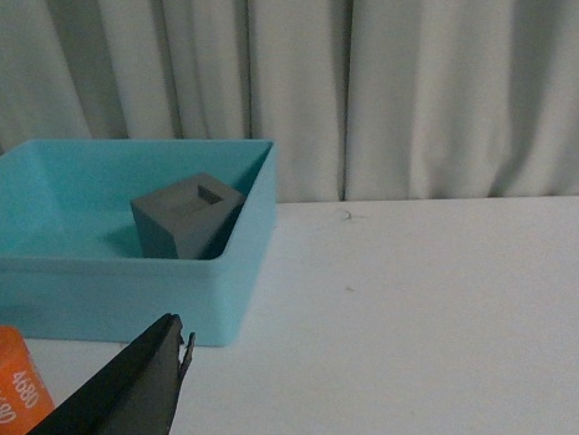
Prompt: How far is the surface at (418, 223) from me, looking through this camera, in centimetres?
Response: The surface at (418, 223) sits about 60.3 centimetres away.

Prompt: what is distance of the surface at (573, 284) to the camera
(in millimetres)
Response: It's roughly 493 millimetres from the lens.

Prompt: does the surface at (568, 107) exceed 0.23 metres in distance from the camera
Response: Yes

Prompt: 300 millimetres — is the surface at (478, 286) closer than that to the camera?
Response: No

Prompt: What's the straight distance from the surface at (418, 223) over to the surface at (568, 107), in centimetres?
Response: roughly 22.1 centimetres

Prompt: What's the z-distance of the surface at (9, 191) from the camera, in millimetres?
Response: I'd estimate 588 millimetres.

